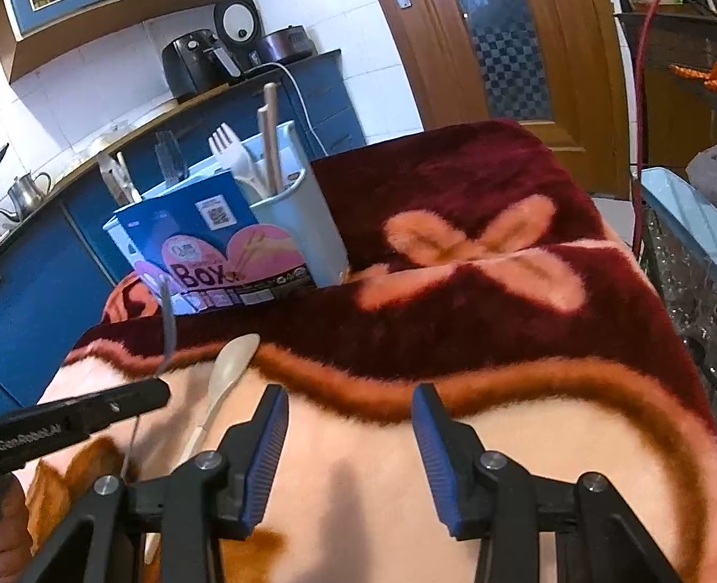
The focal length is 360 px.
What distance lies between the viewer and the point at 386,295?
0.225 m

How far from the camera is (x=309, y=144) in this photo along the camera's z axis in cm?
124.6

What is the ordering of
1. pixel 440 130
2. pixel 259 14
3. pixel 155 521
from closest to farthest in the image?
1. pixel 155 521
2. pixel 440 130
3. pixel 259 14

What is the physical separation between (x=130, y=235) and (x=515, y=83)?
1.367 metres

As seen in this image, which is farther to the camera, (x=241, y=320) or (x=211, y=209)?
(x=241, y=320)

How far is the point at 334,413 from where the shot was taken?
16.9 centimetres

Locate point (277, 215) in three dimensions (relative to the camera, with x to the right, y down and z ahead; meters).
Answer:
(-0.053, -0.050, 0.228)

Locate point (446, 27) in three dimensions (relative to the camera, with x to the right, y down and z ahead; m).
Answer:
(0.335, -0.986, 1.036)

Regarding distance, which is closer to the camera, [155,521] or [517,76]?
[155,521]

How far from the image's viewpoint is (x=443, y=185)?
321 millimetres

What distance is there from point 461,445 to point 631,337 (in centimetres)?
12.0

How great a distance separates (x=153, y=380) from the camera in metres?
0.183

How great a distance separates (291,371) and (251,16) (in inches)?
67.65

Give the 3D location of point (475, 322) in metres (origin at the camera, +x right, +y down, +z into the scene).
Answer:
(0.063, 0.016, 0.183)

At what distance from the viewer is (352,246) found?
1.009 ft

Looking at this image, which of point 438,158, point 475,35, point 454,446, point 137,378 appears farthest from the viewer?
point 475,35

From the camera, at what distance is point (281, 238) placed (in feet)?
0.771

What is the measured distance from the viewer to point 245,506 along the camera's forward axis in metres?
0.066

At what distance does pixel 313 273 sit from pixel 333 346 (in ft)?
0.238

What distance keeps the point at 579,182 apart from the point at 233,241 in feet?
4.774

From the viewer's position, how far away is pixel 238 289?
263 mm

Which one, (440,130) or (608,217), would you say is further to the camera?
(608,217)

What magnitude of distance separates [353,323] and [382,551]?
13.3cm
